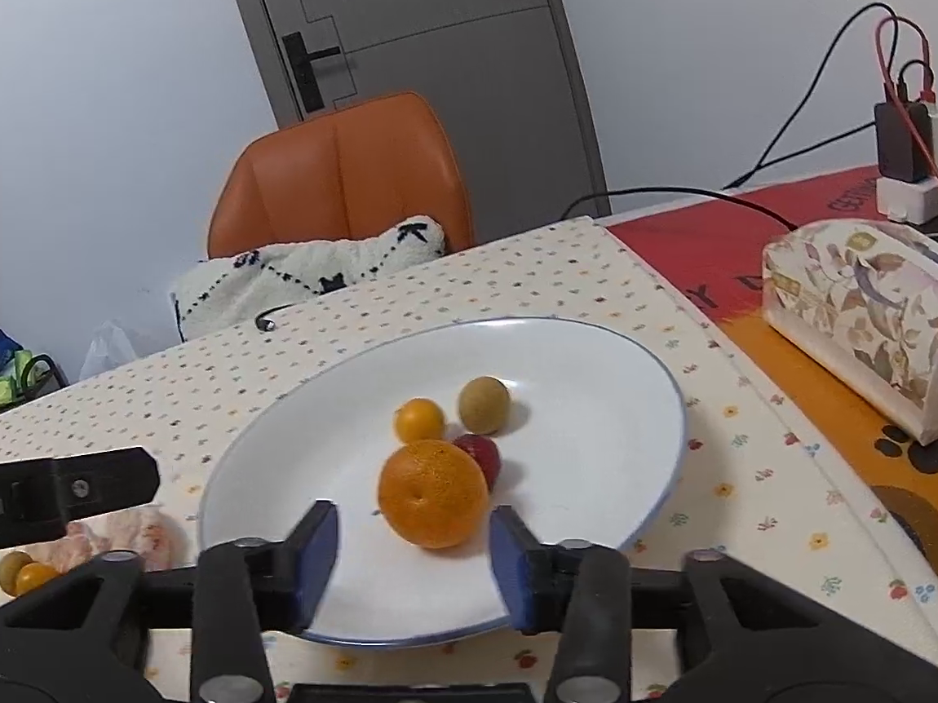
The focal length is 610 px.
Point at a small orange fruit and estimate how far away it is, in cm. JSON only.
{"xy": [421, 422], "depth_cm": 27.4}
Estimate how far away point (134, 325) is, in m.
1.791
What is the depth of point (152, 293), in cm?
175.4
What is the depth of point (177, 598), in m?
0.085
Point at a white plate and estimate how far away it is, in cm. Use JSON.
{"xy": [599, 387], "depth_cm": 26.6}
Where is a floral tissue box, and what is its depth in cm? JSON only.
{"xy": [884, 322], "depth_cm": 20.2}
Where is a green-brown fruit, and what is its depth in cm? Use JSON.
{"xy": [484, 405], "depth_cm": 28.0}
